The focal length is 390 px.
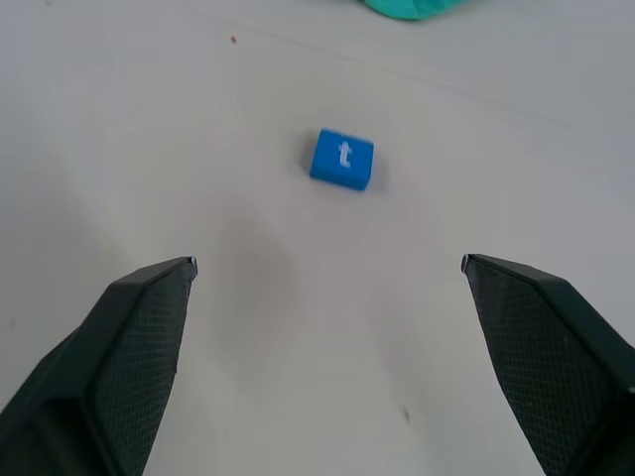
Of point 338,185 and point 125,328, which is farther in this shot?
point 338,185

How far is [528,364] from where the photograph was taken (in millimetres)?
74

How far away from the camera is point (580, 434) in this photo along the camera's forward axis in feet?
0.200

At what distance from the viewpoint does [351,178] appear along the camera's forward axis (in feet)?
0.683

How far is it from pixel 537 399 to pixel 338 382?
0.090 meters

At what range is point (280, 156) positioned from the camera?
21.7 centimetres

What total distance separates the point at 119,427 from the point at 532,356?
0.073m

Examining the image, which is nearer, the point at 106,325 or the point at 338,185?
the point at 106,325

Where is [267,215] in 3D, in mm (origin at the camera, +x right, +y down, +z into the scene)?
(-22, -11, 194)

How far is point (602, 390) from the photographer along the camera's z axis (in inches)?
2.26

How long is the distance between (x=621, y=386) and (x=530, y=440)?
0.026 m

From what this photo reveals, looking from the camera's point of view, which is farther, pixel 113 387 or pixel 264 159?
pixel 264 159

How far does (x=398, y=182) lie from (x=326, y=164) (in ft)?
0.145

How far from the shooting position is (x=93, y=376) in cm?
5.7

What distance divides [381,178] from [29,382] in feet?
0.628

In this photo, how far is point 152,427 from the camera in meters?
0.074

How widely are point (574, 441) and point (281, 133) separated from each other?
0.649 feet

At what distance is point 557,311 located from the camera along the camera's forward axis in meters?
0.067

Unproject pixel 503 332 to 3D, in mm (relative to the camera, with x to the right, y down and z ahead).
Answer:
(41, 20, 83)

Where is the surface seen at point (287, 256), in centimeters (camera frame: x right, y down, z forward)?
(-1.2, 0.9, 18.2)

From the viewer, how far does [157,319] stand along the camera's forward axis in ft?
0.252
